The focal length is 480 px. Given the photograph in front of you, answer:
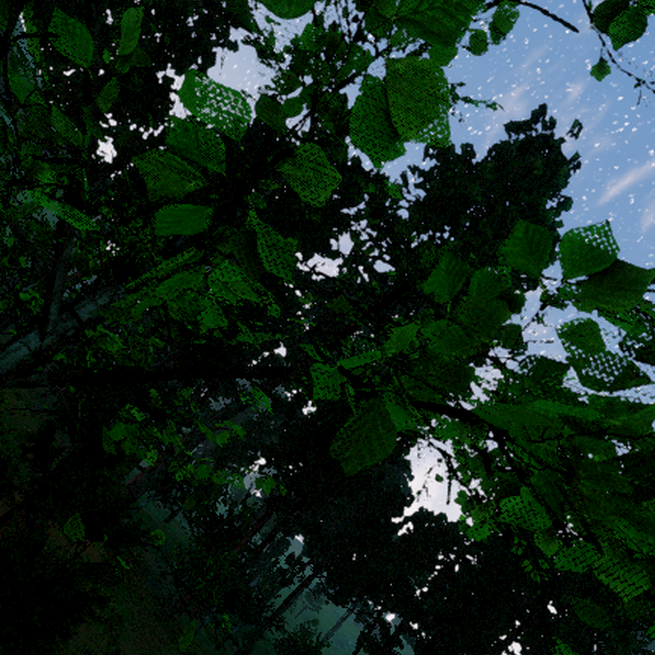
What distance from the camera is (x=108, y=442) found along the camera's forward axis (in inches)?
234

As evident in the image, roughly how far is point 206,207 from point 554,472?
1.76 m

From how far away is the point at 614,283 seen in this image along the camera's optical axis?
9.02 feet

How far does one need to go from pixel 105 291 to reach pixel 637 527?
5024 millimetres

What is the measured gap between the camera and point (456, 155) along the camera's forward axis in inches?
1875

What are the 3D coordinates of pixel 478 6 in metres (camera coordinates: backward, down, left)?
(-1.05, -0.62, -0.29)

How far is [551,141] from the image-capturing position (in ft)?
165

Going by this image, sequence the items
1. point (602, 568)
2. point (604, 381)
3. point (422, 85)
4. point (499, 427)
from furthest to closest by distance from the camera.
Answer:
1. point (499, 427)
2. point (604, 381)
3. point (602, 568)
4. point (422, 85)

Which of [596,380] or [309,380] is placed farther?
[309,380]

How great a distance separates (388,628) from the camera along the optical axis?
1734 inches

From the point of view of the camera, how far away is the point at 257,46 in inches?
328

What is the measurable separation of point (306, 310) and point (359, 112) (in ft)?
203

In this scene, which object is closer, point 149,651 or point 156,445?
point 149,651

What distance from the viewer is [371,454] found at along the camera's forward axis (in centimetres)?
201

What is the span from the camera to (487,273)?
313 cm

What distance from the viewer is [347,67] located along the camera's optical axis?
446 cm

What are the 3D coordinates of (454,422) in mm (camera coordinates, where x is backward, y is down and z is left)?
(-4020, 800, -1028)

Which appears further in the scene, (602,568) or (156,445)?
(156,445)

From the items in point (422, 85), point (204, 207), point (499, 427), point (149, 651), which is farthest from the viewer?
point (149, 651)

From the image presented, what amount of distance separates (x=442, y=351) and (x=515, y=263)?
70 centimetres

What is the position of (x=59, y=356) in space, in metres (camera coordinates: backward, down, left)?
(-14.84, 0.95, 8.64)

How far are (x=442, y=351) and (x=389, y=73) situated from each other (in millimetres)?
2289

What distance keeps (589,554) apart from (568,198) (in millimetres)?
51648
